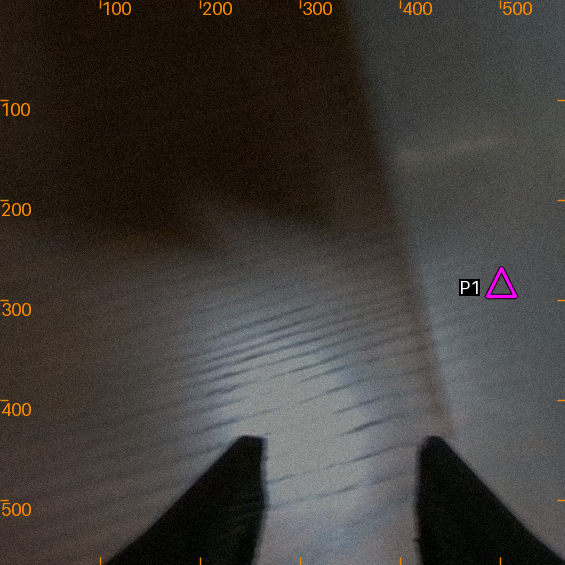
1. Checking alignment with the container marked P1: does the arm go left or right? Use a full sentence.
Relative to the end effector, the container marked P1 falls on the right.
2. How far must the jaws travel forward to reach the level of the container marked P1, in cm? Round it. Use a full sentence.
Moving straight along its axis, the tool tip reaches the level of the container marked P1 after 7 cm.
